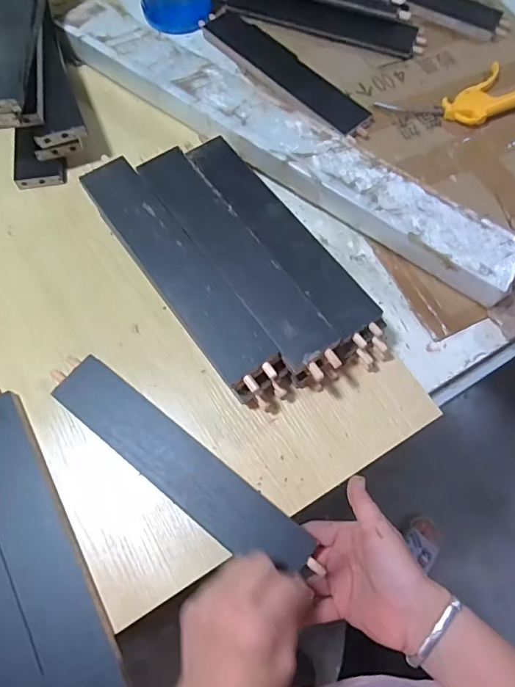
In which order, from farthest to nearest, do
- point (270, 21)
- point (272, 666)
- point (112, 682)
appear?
point (270, 21) → point (112, 682) → point (272, 666)

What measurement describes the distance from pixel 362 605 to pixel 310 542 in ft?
0.209

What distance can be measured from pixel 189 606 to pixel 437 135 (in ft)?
2.040

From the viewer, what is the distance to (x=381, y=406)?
472 mm

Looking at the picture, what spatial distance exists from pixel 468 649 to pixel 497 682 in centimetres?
2.4

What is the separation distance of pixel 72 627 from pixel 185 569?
0.099 meters

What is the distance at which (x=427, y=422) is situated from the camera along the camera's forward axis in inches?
18.38

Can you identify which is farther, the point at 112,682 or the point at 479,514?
the point at 479,514

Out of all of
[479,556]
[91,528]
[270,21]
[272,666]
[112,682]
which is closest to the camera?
[272,666]

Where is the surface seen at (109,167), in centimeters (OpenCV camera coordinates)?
(-16.1, -19.2, 51.7)

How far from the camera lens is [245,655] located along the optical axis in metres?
0.311

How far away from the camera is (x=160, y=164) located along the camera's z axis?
51.8 centimetres

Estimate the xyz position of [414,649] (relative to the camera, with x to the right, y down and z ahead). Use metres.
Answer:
(0.117, 0.228, 0.343)

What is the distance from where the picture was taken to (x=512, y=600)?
1161 mm

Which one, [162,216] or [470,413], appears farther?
[470,413]

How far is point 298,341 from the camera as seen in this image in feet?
1.413

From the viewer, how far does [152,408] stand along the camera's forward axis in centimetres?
46.4

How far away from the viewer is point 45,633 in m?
0.384

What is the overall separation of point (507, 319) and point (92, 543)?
0.487 m

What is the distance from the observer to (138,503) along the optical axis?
0.436m

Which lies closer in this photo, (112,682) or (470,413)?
(112,682)

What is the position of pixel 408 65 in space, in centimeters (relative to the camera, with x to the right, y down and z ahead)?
(21.6, -39.9, 67.5)

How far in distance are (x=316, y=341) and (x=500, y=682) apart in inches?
11.15
